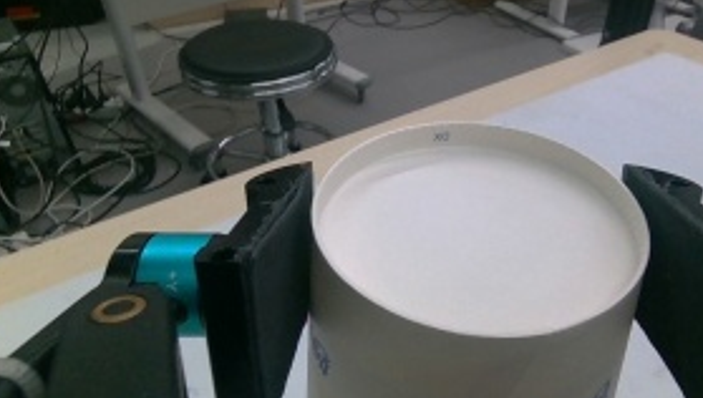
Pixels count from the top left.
From where the camera stands, is the surface at column 565, row 96 or the surface at column 117, row 102 closer? -> the surface at column 565, row 96
I'm trying to tell which is farther from the camera, the surface at column 59, row 36 or the surface at column 64, row 157. -> the surface at column 59, row 36
Need depth of the surface at column 26, row 195 from the camera. Round it. Write numbers in words. -> one hundred forty-nine centimetres
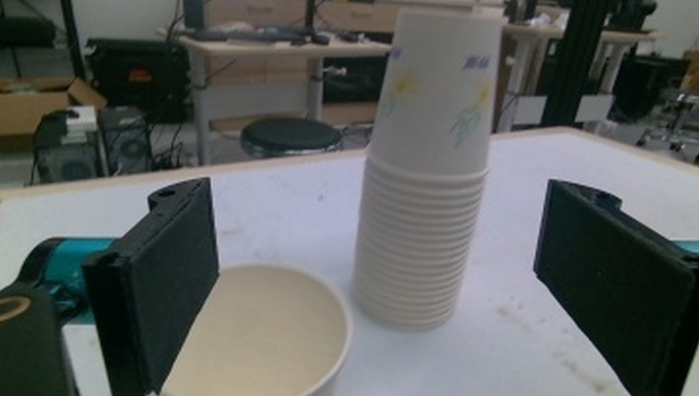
From where the camera stands, is the surface at column 491, row 52 or the surface at column 121, row 40 closer? -> the surface at column 491, row 52
I'm trying to tell which is farther from the camera, the surface at column 18, row 44 or the surface at column 440, row 199. -> the surface at column 18, row 44
Need depth of the surface at column 203, row 158 from the camera. Round it. Write numbers in words. -> one hundred eighty-eight centimetres
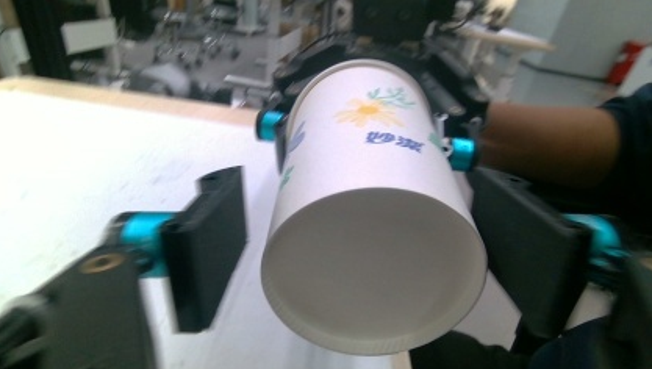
I'm trying to tell which is farther from the camera, the surface at column 634, row 25 or the paper cup @ column 371, row 210. -> the surface at column 634, row 25
Need depth of the surface at column 422, row 179 from the camera. Round it. Write numbers in words. -> seven centimetres
